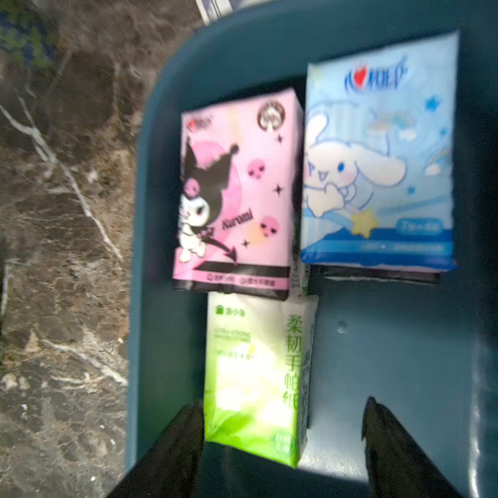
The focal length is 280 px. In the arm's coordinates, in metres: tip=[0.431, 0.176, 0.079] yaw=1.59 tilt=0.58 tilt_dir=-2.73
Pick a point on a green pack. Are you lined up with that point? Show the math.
Green pack: at (256, 370)
Spot straight below the gripper: (299, 379)
Gap right in the image ≈ -0.022 m
Gap up in the image ≈ 0.001 m
Image right, in the arm's axes = (cos(yaw), sin(yaw)) = (cos(1.59), sin(1.59)) = (-0.019, 1.000)
Image up, in the arm's axes = (-sin(yaw), cos(yaw)) = (-1.000, -0.019)
Move = gap right * image right + gap up * image up = -0.022 * (-0.019, 1.000) + 0.001 * (-1.000, -0.019) = (-0.001, -0.022) m
Goal = tip + move = (0.431, 0.176) + (-0.001, -0.022) = (0.430, 0.154) m
Length of the move = sqrt((-0.001)^2 + (-0.022)^2) = 0.022 m
Lined up (within 0.02 m)? 0.022 >= 0.02, so no
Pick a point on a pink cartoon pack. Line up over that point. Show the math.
Pink cartoon pack: at (235, 194)
Spot straight below the gripper: (299, 379)
Gap right in the image ≈ -0.022 m
Gap up in the image ≈ 0.073 m
Image right, in the arm's axes = (cos(yaw), sin(yaw)) = (cos(1.59), sin(1.59)) = (-0.019, 1.000)
Image up, in the arm's axes = (-sin(yaw), cos(yaw)) = (-1.000, -0.019)
Move = gap right * image right + gap up * image up = -0.022 * (-0.019, 1.000) + 0.073 * (-1.000, -0.019) = (-0.073, -0.023) m
Goal = tip + move = (0.431, 0.176) + (-0.073, -0.023) = (0.358, 0.153) m
Length of the move = sqrt((-0.073)^2 + (-0.023)^2) = 0.077 m
Lined up already (within 0.02 m)? 0.077 >= 0.02, so no
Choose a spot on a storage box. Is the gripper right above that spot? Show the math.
Storage box: at (402, 366)
Spot straight below the gripper: (299, 379)
Gap right in the image ≈ 0.049 m
Gap up in the image ≈ 0.000 m
Image right, in the arm's axes = (cos(yaw), sin(yaw)) = (cos(1.59), sin(1.59)) = (-0.019, 1.000)
Image up, in the arm's axes = (-sin(yaw), cos(yaw)) = (-1.000, -0.019)
Move = gap right * image right + gap up * image up = 0.049 * (-0.019, 1.000) + 0.000 * (-1.000, -0.019) = (-0.001, 0.049) m
Goal = tip + move = (0.431, 0.176) + (-0.001, 0.049) = (0.430, 0.225) m
Length of the move = sqrt((-0.001)^2 + 0.049^2) = 0.049 m
Lined up (within 0.02 m)? 0.049 >= 0.02, so no
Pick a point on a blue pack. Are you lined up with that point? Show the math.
Blue pack: at (376, 163)
Spot straight below the gripper: (299, 379)
Gap right in the image ≈ 0.032 m
Gap up in the image ≈ 0.081 m
Image right, in the arm's axes = (cos(yaw), sin(yaw)) = (cos(1.59), sin(1.59)) = (-0.019, 1.000)
Image up, in the arm's axes = (-sin(yaw), cos(yaw)) = (-1.000, -0.019)
Move = gap right * image right + gap up * image up = 0.032 * (-0.019, 1.000) + 0.081 * (-1.000, -0.019) = (-0.082, 0.030) m
Goal = tip + move = (0.431, 0.176) + (-0.082, 0.030) = (0.349, 0.206) m
Length of the move = sqrt((-0.082)^2 + 0.030^2) = 0.087 m
Lined up (within 0.02 m)? 0.087 >= 0.02, so no
